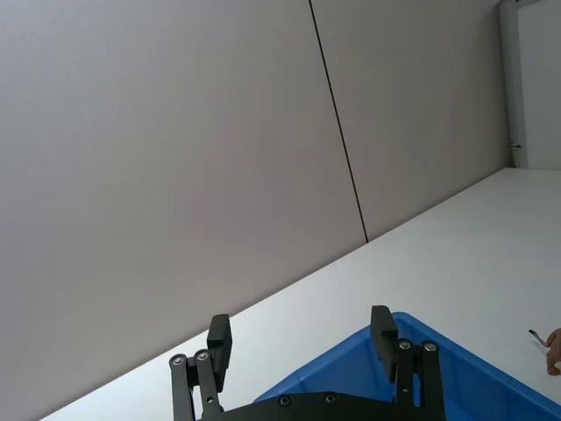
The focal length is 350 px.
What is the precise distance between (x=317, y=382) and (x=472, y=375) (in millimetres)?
122

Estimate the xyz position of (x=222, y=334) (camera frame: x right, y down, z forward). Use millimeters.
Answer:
(-29, 63, 167)

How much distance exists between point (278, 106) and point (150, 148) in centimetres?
19.8

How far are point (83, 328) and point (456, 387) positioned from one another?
0.43 metres

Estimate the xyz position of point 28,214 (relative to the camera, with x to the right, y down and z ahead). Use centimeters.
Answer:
(-29.6, 1.1, 39.9)

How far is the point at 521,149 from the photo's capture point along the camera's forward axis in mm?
747

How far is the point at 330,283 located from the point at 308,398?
43.7 centimetres

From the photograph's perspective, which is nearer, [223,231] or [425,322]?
[425,322]

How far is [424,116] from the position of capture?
65.5 centimetres

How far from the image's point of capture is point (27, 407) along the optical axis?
0.42 metres

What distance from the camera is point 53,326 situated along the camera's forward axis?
1.383 ft

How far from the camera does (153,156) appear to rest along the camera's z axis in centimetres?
45.6

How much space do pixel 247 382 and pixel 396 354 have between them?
0.987ft

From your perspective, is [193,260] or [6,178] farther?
[193,260]

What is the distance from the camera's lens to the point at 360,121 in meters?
0.59

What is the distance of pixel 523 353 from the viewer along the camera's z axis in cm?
33.2

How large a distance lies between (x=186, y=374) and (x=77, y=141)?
1.205ft

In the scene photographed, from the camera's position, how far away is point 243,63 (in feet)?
1.62

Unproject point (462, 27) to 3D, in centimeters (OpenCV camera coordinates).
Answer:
(34.4, -33.9, 65.3)

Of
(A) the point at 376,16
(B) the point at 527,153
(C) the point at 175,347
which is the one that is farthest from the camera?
(B) the point at 527,153

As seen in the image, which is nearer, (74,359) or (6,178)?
(6,178)

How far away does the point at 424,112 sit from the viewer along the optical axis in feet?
2.14

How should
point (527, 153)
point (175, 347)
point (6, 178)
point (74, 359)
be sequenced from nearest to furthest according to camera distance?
point (6, 178) → point (74, 359) → point (175, 347) → point (527, 153)
